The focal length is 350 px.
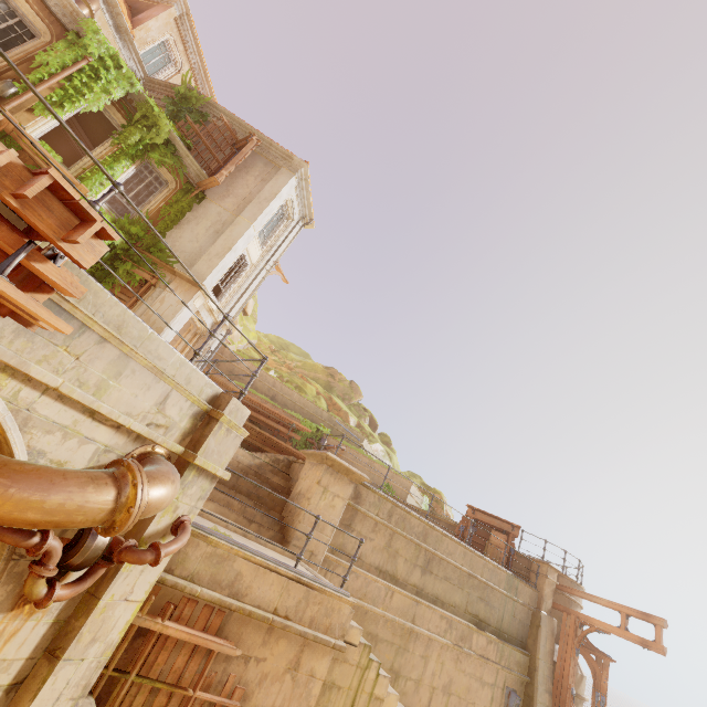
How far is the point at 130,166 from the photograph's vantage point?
13.4m

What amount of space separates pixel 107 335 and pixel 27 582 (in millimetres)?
2522

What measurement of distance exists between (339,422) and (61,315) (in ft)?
59.6

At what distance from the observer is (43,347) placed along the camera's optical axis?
340cm

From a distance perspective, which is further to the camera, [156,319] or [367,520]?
[156,319]

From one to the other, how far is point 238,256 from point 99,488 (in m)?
14.0

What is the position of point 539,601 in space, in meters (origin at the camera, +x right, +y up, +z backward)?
(7.26, -9.67, -13.79)

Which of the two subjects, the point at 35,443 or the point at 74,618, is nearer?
the point at 35,443

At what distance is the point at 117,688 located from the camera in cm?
474

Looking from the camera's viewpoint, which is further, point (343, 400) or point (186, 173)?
point (343, 400)

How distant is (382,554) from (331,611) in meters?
4.44

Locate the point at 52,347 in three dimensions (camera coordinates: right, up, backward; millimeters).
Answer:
(-2949, 60, -3463)

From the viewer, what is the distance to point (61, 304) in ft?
11.3

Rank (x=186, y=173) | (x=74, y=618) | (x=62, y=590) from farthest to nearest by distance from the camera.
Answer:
(x=186, y=173) → (x=74, y=618) → (x=62, y=590)

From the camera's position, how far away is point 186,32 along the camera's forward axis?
18375mm

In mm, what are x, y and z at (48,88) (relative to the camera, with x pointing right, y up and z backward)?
(-9667, 8373, -11188)

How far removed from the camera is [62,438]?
3680mm

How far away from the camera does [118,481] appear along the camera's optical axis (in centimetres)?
345

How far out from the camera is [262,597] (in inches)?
233

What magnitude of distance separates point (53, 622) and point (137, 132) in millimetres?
15551

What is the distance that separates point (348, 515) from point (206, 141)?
1615cm

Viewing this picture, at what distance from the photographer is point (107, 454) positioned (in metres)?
4.11

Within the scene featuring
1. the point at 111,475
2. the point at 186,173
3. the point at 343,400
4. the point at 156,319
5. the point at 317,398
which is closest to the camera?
the point at 111,475
